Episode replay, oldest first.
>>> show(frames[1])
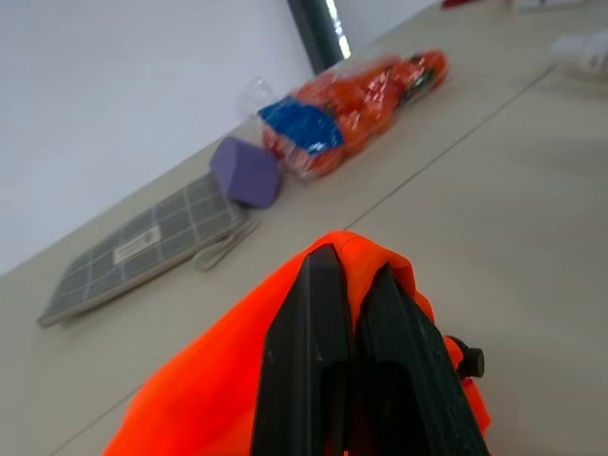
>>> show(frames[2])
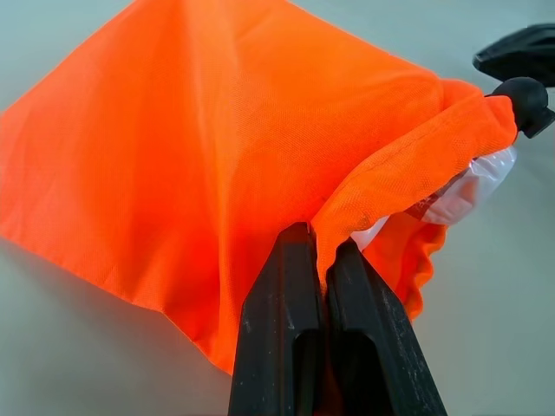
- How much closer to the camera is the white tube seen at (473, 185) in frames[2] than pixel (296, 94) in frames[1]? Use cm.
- 32.3 cm.
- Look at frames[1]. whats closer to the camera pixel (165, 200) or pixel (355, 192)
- Pixel (355, 192).
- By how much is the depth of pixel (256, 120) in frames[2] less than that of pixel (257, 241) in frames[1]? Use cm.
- 23.8 cm.
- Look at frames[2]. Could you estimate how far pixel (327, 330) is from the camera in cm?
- 6.4 cm.
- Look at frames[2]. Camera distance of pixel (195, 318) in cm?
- 9.8 cm.
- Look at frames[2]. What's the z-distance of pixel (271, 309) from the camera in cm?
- 6.3 cm.
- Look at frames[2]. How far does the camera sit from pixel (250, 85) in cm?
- 11.2 cm.
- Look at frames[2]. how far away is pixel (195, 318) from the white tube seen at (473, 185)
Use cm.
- 8.9 cm.
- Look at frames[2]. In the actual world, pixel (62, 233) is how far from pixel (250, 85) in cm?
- 7.7 cm.
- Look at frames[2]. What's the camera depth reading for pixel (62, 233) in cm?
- 10.8 cm.
